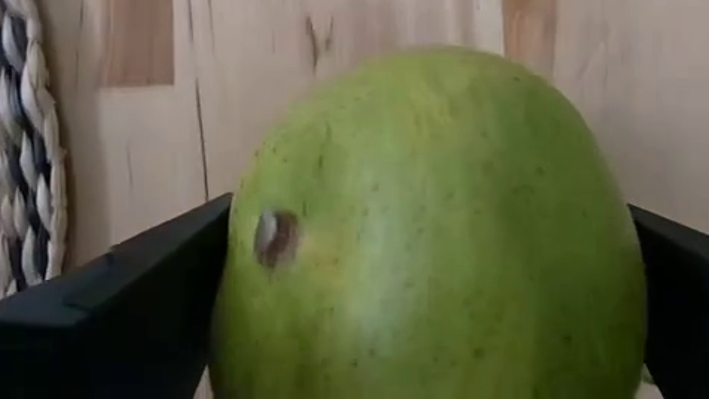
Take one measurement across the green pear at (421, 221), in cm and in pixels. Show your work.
Actual span ≈ 6.5 cm
Edges: (229, 221), (630, 221)
Apparent span = 630 - 229 = 401 px
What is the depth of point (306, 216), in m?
0.07
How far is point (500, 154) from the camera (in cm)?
6.8
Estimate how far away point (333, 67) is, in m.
0.14
